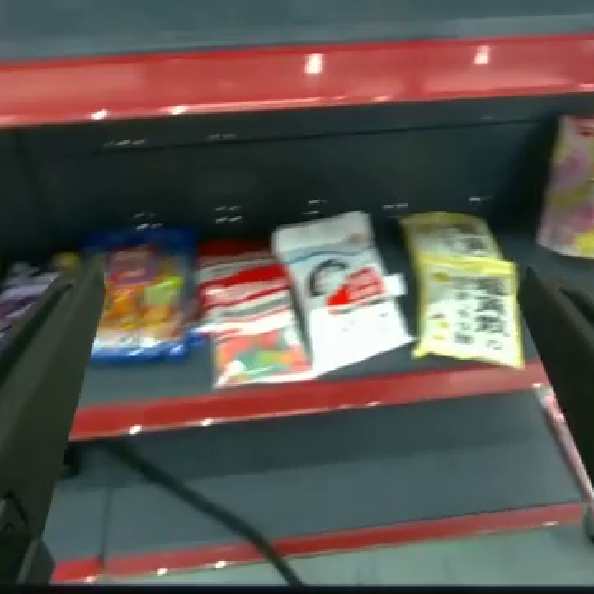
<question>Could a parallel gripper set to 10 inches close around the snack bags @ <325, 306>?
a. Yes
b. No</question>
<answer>a</answer>
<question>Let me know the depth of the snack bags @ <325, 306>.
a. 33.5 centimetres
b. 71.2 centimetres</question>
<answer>b</answer>
